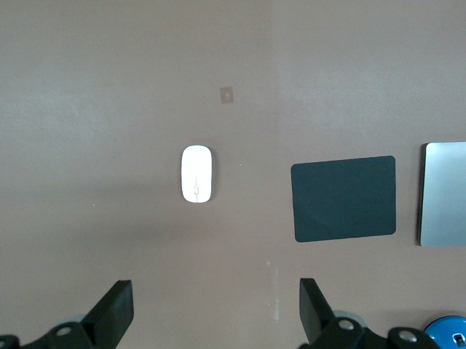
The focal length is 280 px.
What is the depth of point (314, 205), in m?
0.567
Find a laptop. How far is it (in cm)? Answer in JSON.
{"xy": [444, 193], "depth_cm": 55.5}
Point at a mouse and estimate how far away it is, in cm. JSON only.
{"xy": [196, 174], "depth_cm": 54.5}
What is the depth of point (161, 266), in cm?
59.1
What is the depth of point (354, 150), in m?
0.550
